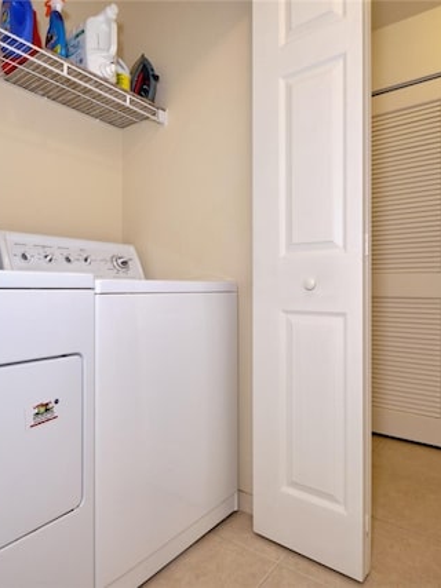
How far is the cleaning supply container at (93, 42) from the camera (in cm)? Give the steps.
Opposite edges: (113, 3), (111, 82)
Real size ~ 30.2 cm
Apparent size = sqrt((113 - 111)**2 + (82 - 3)**2) = 79 px
Focal length ~ 380 px
Depth = focal length * real size / apparent size = 380 * 30.2 / 79 = 145.3 cm
